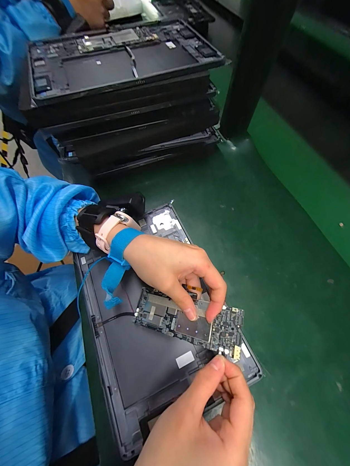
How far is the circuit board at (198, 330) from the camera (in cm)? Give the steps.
Opposite edges: (137, 303), (241, 338)
Actual size: about 12.5 cm
Apparent size = sqrt((241 - 137)^2 + (338 - 303)^2) = 110 px
Focal length: about 170 px
Depth = focal length * actual size / apparent size = 170 * 12.5 / 110 = 19.3 cm
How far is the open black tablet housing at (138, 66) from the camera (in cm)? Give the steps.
Opposite edges: (30, 88), (223, 56)
Actual size: about 28.6 cm
Apparent size = sqrt((223 - 30)^2 + (88 - 56)^2) = 196 px
Depth = focal length * actual size / apparent size = 170 * 28.6 / 196 = 24.8 cm
